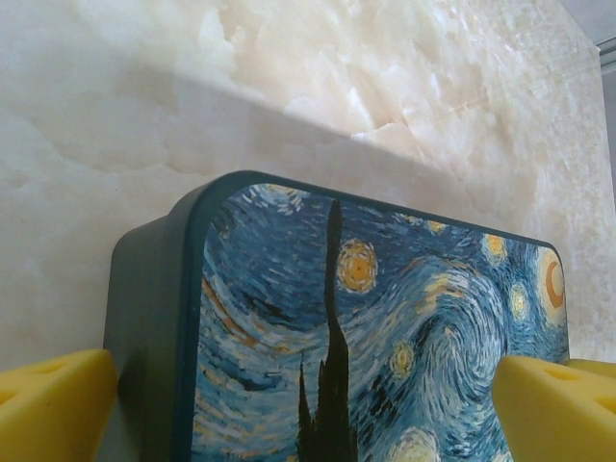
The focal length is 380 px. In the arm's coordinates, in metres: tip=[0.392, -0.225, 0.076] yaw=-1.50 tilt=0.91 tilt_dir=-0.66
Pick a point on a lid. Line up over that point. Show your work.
Lid: pixel (385, 319)
Spot straight below the gripper: (304, 372)
Offset right in the image: about 0.013 m
Offset up in the image: about 0.013 m
Image right, in the arm's axes = (cos(yaw), sin(yaw)) = (cos(-1.50), sin(-1.50)) = (0.071, -0.997)
Image up, in the arm's axes = (-sin(yaw), cos(yaw)) = (0.997, 0.071)
Move = offset right * image right + offset up * image up = 0.013 * (0.071, -0.997) + 0.013 * (0.997, 0.071) = (0.014, -0.012) m
Goal = tip + move = (0.392, -0.225) + (0.014, -0.012) = (0.406, -0.237) m
Distance to move = sqrt(0.014^2 + (-0.012)^2) = 0.018 m
Lined up already (within 0.02 m)? 0.018 < 0.02, so yes
